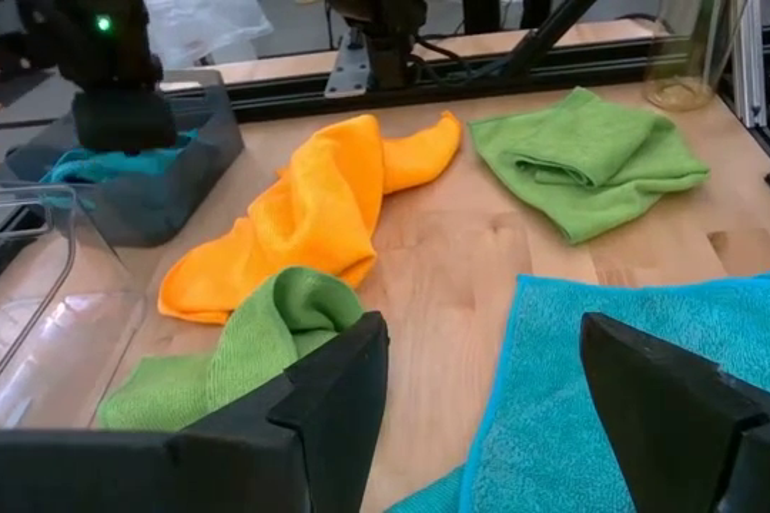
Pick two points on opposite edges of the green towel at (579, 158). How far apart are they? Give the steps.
Physical size ≈ 16.6 cm
Opposite edges: (510, 189), (668, 119)
Apparent size = √((668 − 510)² + (189 − 119)²) = 173 px
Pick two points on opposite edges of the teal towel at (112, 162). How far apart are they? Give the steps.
Physical size ≈ 11.8 cm
Opposite edges: (47, 172), (180, 152)
Apparent size = √((180 − 47)² + (172 − 152)²) = 134 px
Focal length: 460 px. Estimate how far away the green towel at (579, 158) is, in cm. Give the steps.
Distance from the camera = focal length × physical size ÷ apparent size = 460 × 16.6 ÷ 173 = 44.1 cm
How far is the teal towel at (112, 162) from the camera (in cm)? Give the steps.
Distance from the camera = focal length × physical size ÷ apparent size = 460 × 11.8 ÷ 134 = 40.5 cm
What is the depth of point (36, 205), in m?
0.332
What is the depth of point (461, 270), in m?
0.371
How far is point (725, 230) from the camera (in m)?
0.368
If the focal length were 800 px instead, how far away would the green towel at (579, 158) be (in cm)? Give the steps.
Distance from the camera = focal length × physical size ÷ apparent size = 800 × 16.6 ÷ 173 = 76.8 cm
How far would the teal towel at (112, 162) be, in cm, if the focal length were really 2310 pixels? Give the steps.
Distance from the camera = focal length × physical size ÷ apparent size = 2310 × 11.8 ÷ 134 = 203.4 cm
